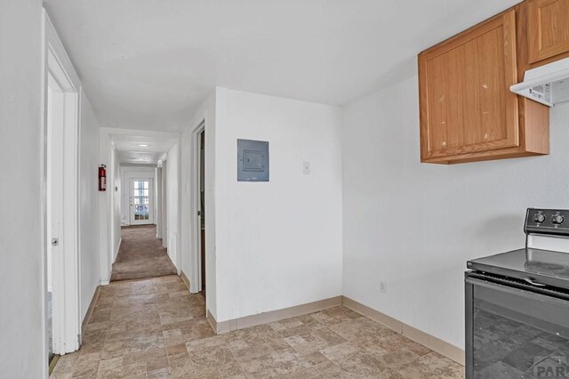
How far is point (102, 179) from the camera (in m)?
4.18
